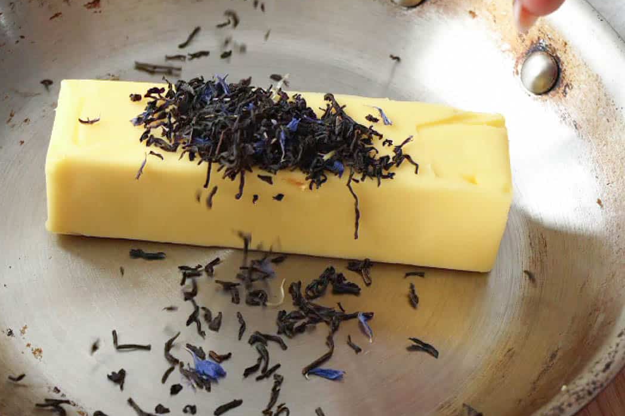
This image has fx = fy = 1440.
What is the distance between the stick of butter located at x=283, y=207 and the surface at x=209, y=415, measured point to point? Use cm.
5.6

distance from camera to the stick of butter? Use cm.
36.7

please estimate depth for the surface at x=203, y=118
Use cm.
36.6

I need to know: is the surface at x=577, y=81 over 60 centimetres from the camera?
no

